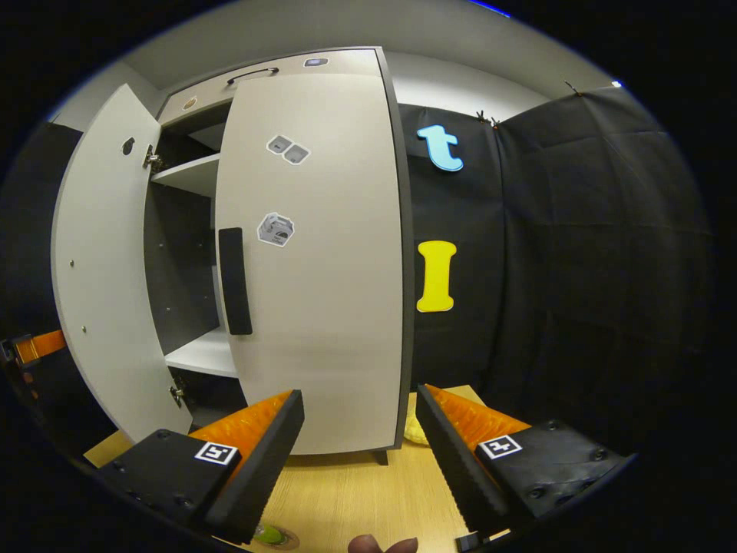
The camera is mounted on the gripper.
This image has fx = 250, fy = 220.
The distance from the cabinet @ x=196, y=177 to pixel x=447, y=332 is 1.143m.
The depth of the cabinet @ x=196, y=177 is 0.407m.
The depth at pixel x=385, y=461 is 0.442m.
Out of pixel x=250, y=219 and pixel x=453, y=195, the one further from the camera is pixel x=453, y=195.
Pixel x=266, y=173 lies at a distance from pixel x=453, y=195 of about 0.947m.
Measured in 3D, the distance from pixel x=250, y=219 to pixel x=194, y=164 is 0.284m.
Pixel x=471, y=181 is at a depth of 1.018m.
